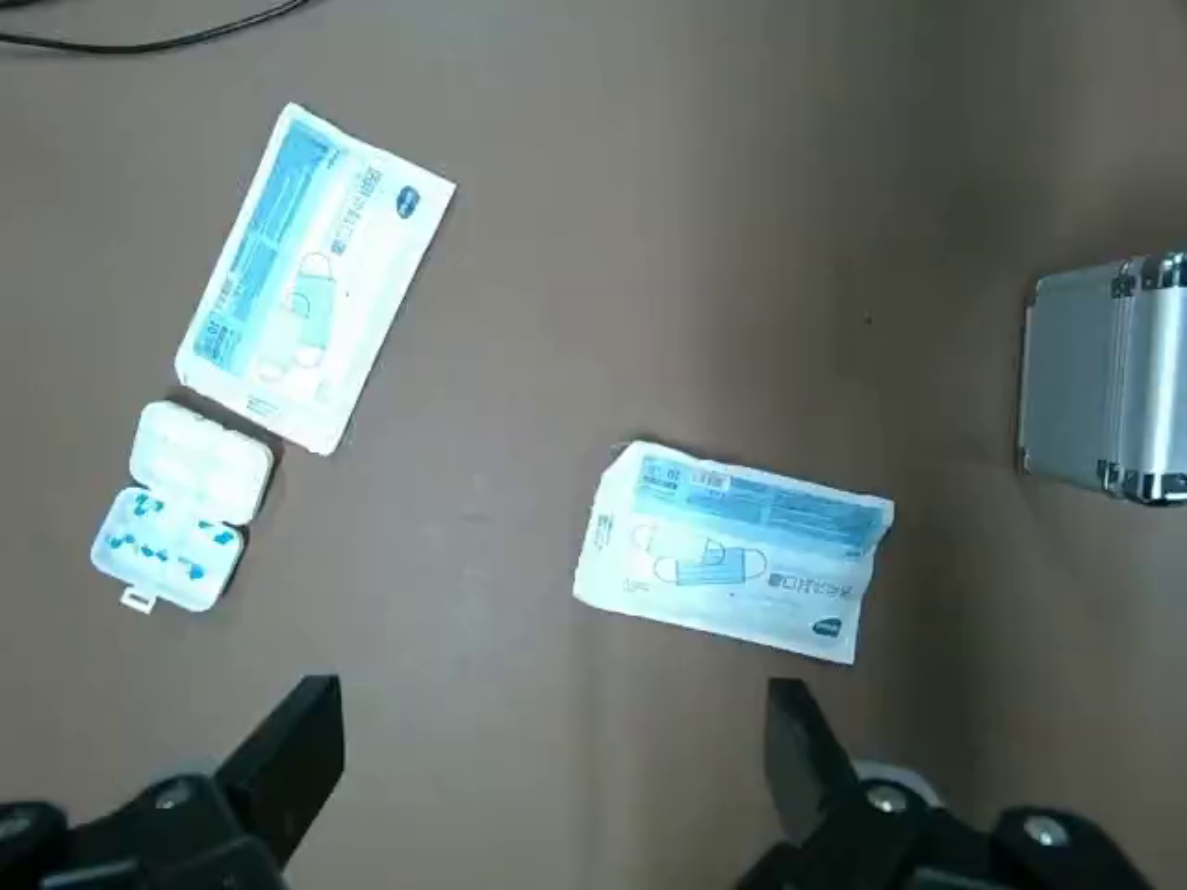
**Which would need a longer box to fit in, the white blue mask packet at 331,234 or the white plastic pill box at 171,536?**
The white blue mask packet.

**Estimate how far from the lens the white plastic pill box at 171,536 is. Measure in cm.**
~60.3 cm.

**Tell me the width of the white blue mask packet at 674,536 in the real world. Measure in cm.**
~14.2 cm.

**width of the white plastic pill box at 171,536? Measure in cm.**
~10.9 cm.

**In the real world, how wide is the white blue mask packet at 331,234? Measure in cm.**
~14.5 cm.

